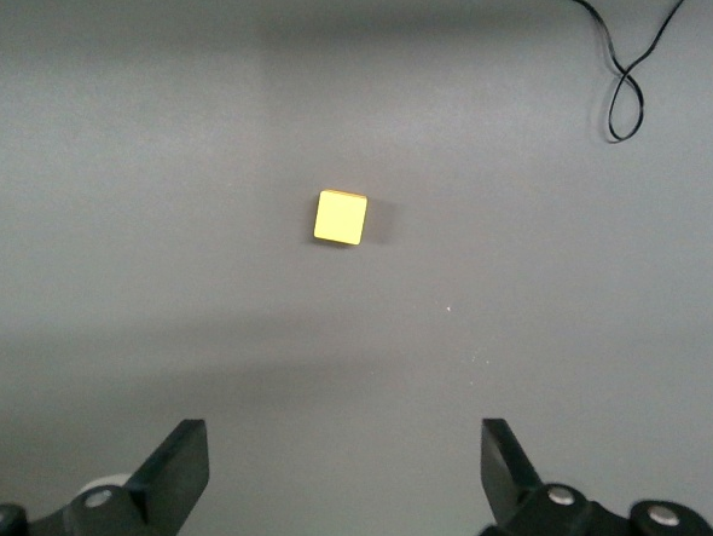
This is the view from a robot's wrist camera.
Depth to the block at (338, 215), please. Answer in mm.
Estimated at 502mm.

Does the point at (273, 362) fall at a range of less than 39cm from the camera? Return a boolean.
False

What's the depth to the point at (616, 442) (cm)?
It's 60.3cm away.

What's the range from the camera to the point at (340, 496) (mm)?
It's about 620mm away.

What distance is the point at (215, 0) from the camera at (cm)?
Estimated at 50.8cm.

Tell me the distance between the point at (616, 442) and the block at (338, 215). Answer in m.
Just about 0.471m.

